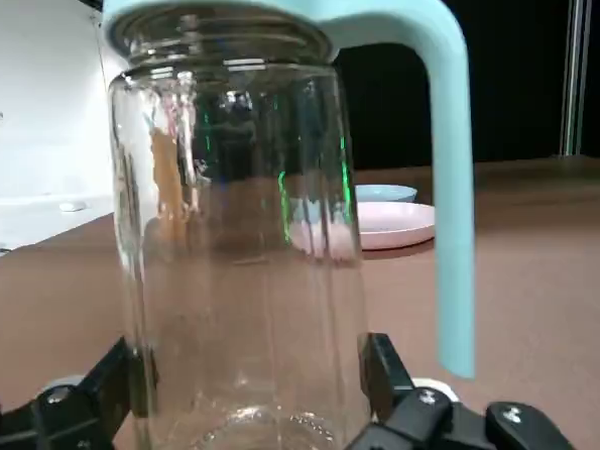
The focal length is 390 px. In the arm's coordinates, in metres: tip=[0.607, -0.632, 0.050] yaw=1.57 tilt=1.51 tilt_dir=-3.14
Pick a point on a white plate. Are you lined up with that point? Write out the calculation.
White plate: at (388, 220)
Spot straight below the gripper: (270, 449)
Offset right in the image ≈ 0.146 m
Offset up in the image ≈ 0.369 m
Image right, in the arm's axes = (cos(yaw), sin(yaw)) = (cos(1.57), sin(1.57)) = (0.001, 1.000)
Image up, in the arm's axes = (-sin(yaw), cos(yaw)) = (-1.000, 0.001)
Move = offset right × image right + offset up × image up = 0.146 × (0.001, 1.000) + 0.369 × (-1.000, 0.001) = (-0.369, 0.146) m
New position = tip + move = (0.607, -0.632) + (-0.369, 0.146) = (0.238, -0.486) m
Distance to move = √((-0.369)² + 0.146²) = 0.397 m
Lined up (within 0.02 m)? 0.397 ≥ 0.02, so no
